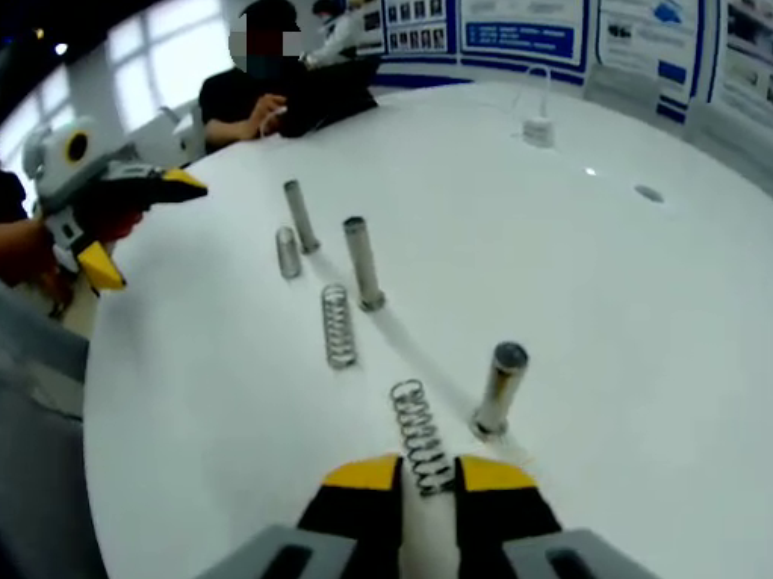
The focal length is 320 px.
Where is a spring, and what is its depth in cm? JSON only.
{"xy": [433, 470], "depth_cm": 12.3}
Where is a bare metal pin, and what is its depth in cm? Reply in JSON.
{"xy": [356, 229], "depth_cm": 14.6}
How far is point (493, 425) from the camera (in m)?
0.12
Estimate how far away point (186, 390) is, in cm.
14.7
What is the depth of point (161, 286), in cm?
21.5
